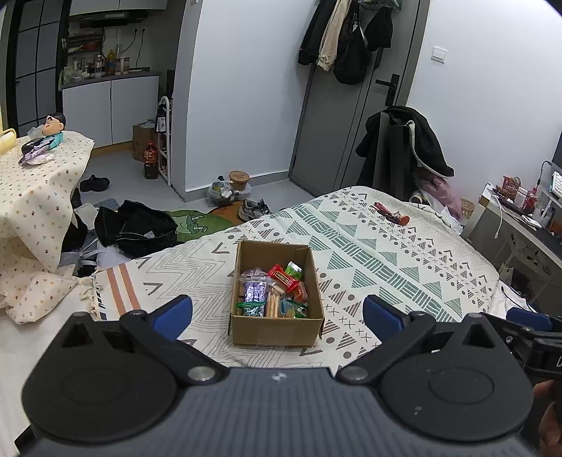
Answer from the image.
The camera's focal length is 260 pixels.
Compared to the spot at column 452, row 179, how much farther from the lens is the spot at column 299, row 182, in m? Round it.
0.9 meters
Compared to the spot at column 475, row 149, how much farther from the lens is the spot at column 340, row 30, in m? Round it.
0.2 meters
Compared to the spot at column 83, row 297, how much farther from the lens is the spot at column 170, row 105, in m? Round it.
1.0 meters
Please report the distance between the lens and the spot at column 114, row 150. (Unit: m) Round it.
2.1 meters
What is the true 3D distance from the spot at column 83, row 297 to the spot at column 340, row 30, in m? Round it.
1.8 meters
Please determine how far apart the spot at column 114, row 150 and the spot at column 299, row 182 are. (Unit: m) Round it.
1.8 meters
